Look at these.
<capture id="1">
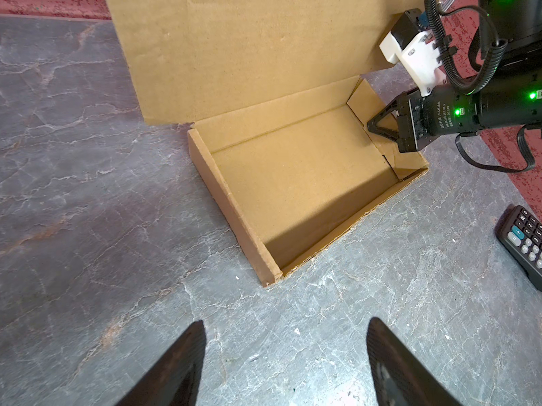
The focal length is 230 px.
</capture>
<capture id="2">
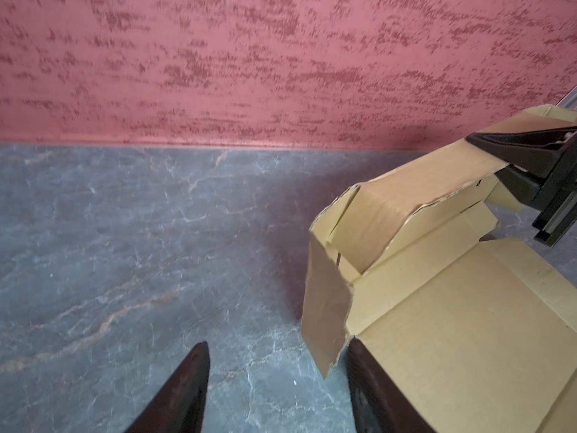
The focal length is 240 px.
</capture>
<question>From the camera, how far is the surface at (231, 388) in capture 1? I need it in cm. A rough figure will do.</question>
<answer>20</answer>
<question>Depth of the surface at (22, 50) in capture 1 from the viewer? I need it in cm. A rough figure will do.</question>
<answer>27</answer>
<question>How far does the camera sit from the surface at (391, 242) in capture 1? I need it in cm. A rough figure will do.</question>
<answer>31</answer>
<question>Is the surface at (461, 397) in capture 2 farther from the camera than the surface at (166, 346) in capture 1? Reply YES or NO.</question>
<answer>YES</answer>
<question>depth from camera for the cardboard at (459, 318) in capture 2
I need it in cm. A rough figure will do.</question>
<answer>32</answer>
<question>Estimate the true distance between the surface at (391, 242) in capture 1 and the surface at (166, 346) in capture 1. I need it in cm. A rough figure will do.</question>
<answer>29</answer>
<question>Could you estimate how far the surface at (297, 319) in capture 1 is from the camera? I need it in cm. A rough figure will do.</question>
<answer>24</answer>
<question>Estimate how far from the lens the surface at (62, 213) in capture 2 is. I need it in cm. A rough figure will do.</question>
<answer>31</answer>
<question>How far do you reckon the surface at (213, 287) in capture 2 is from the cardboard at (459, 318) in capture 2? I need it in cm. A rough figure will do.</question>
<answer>32</answer>
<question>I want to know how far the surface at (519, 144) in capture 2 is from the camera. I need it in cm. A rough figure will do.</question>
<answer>21</answer>
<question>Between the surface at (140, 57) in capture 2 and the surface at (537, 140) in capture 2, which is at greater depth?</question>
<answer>surface at (140, 57) in capture 2</answer>
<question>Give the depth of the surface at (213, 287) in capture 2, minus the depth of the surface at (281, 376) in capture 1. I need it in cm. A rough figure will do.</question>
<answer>8</answer>
